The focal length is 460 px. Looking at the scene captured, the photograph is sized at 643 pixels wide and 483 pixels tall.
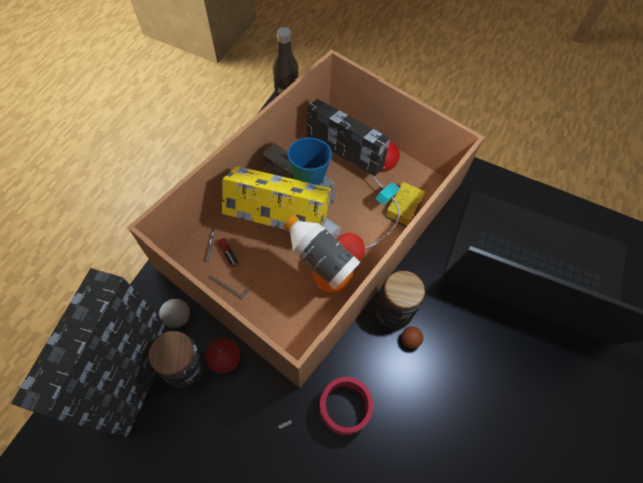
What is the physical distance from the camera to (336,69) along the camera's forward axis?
1076 mm

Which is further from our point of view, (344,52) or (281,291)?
(344,52)

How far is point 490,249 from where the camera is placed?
1.003 m

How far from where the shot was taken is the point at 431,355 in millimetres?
904

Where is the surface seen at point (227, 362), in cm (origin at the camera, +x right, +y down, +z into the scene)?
(-17.1, 22.0, 83.6)

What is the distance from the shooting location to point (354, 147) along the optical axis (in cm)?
100.5

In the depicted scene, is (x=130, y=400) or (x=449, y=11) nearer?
(x=130, y=400)

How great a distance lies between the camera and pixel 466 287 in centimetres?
96.2

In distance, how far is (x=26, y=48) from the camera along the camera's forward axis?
88.58 inches

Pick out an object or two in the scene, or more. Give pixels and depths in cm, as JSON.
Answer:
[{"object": "jar", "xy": [399, 299], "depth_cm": 82.2}, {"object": "box", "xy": [95, 357], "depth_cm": 64.4}, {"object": "ball", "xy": [174, 313], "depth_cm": 87.2}, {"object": "bottle", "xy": [320, 251], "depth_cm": 79.6}]

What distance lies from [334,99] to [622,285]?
2.548 feet

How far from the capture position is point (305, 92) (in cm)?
105.2

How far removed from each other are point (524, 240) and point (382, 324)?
0.379 meters

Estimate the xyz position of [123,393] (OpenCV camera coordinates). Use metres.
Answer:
(-0.327, 0.251, 0.758)

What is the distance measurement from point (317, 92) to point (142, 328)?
669 mm

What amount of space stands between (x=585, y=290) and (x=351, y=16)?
2132 millimetres

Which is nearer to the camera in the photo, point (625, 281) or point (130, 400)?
point (130, 400)

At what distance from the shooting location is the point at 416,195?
103.0 centimetres
